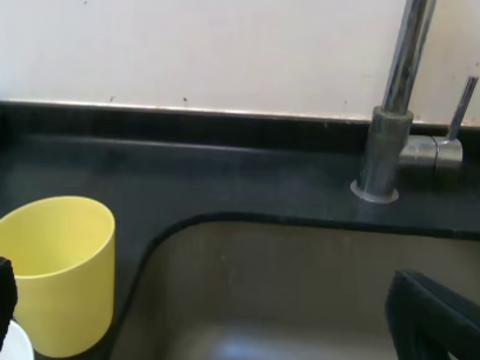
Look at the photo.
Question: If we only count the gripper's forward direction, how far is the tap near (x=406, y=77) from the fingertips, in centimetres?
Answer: 26.4

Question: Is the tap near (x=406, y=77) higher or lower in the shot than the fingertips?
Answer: higher

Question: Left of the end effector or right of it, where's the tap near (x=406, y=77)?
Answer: right

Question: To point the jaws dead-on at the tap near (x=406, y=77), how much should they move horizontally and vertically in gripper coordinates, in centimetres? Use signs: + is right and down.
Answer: [17.5, 3.0]

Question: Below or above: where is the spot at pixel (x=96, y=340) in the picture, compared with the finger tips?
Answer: below

